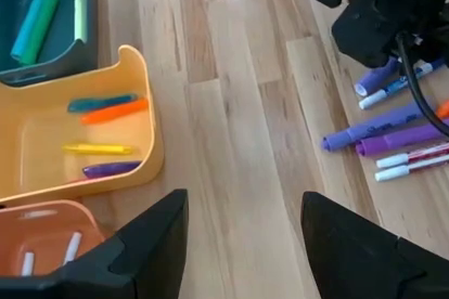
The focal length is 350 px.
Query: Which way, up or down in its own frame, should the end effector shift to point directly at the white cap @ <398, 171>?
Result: down
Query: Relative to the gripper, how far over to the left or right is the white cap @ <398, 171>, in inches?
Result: right 6.8 inches
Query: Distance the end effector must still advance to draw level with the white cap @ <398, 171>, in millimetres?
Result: 232 millimetres
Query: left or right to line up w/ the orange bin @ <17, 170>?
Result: left
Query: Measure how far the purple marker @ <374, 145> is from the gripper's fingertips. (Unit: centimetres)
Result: 29.7 centimetres
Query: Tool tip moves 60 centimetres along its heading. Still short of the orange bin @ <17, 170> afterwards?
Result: no
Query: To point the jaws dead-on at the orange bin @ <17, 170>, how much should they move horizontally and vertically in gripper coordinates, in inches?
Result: left 9.9 inches and down 4.4 inches
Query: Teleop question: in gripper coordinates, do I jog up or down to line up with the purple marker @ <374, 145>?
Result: down
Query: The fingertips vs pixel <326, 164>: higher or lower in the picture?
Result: lower
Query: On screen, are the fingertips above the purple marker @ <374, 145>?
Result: no
